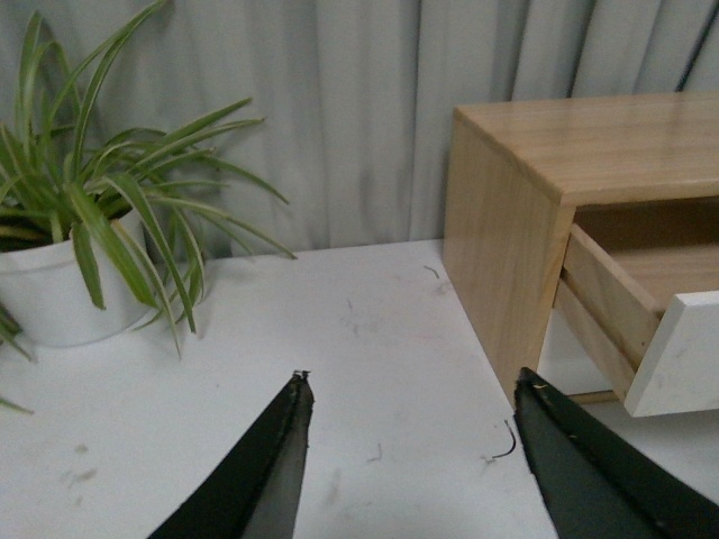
camera to the grey curtain at [337, 101] distance pls
In cm, please. (Use "skip" if it's out of view.)

53.8 centimetres

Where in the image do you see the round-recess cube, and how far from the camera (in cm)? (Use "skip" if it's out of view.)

skip

Need to know the nearer one: the wooden cabinet at [510, 225] or the spot at pixel [364, 271]. (Use "skip" if it's out of view.)

the wooden cabinet at [510, 225]

Between the white pot at [51, 292] and the spot at pixel [495, 325], how far is it, in cm? (Use "skip" if it's out of view.)

43.7 centimetres

At which pixel can you see the white desk, and how far away, in cm? (Use "skip" if it's out of view.)

[371, 372], 45.1 centimetres

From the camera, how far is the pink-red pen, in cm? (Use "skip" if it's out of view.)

skip

